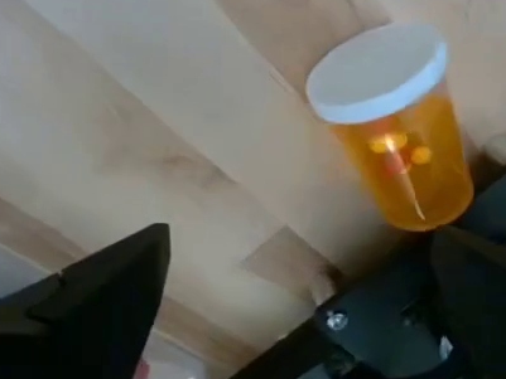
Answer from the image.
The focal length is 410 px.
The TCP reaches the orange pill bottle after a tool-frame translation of 1.2 inches to the right, 0.9 inches up and 1.1 inches forward.
